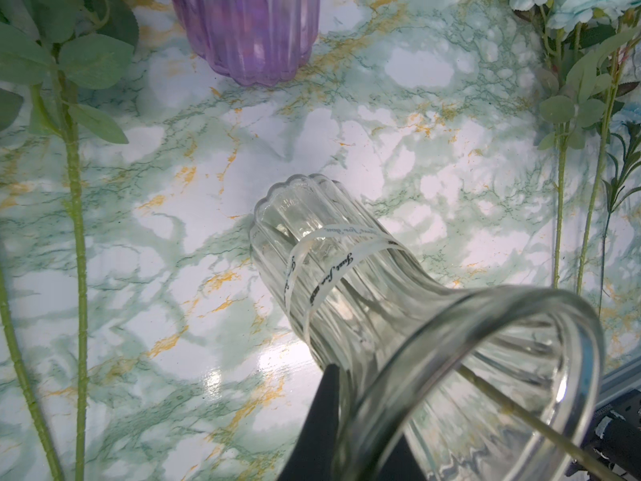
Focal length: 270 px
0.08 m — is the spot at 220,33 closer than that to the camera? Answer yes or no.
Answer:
No
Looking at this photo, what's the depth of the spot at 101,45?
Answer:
18.7 cm, roughly.
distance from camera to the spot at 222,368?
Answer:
27.7 cm or so.
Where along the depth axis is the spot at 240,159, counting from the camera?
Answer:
It's roughly 25.3 cm from the lens.
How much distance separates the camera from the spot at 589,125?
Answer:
Its depth is about 33.2 cm.
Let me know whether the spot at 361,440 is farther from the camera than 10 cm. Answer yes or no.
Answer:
No
